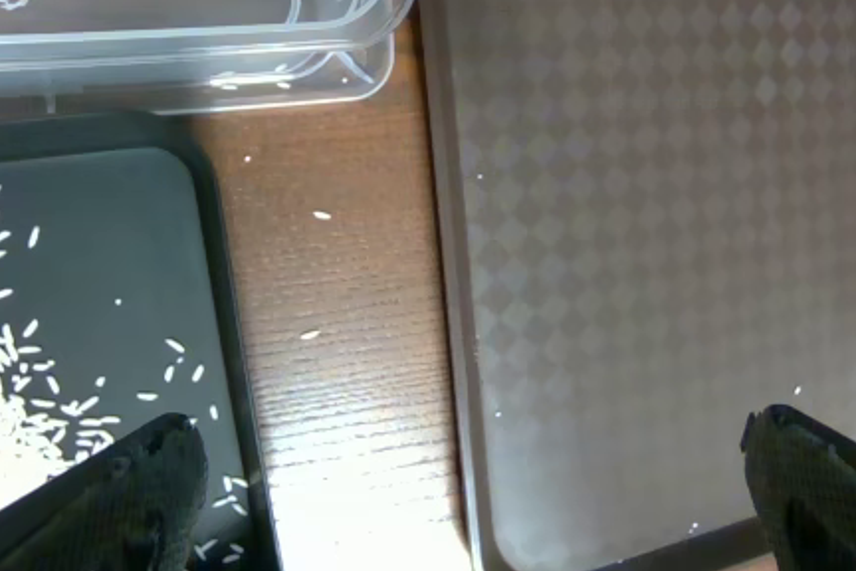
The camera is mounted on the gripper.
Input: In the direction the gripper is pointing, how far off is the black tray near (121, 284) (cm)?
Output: 12.4 centimetres along the approach axis.
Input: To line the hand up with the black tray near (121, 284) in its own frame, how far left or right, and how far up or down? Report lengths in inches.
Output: Shift 4.9 inches left and 2.0 inches down.
